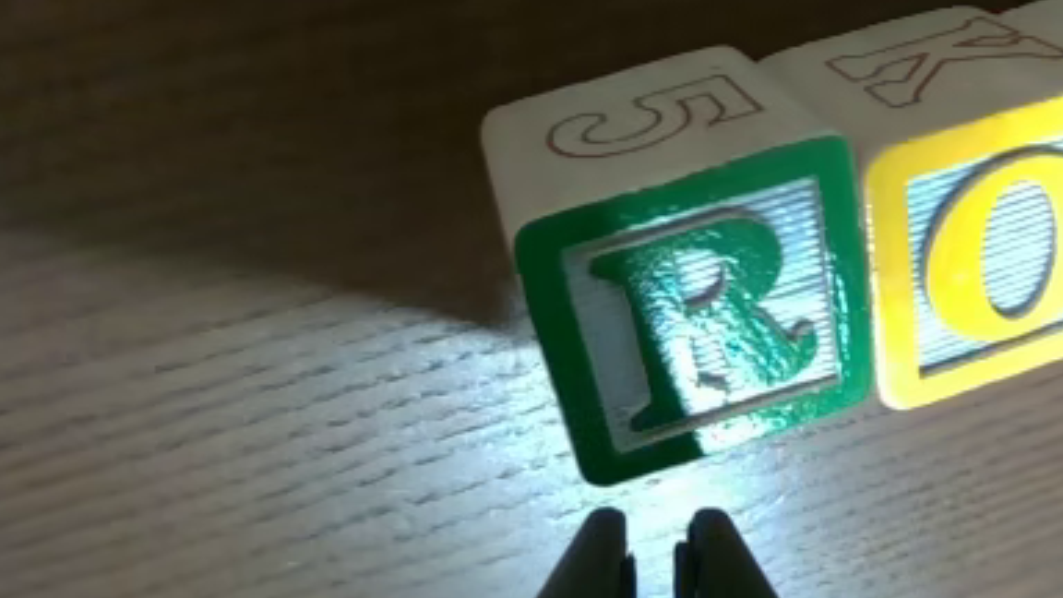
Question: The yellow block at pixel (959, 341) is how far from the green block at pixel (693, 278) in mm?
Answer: 31 mm.

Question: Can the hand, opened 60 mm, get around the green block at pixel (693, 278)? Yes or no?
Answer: Yes.

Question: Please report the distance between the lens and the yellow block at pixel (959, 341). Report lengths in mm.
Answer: 92 mm.

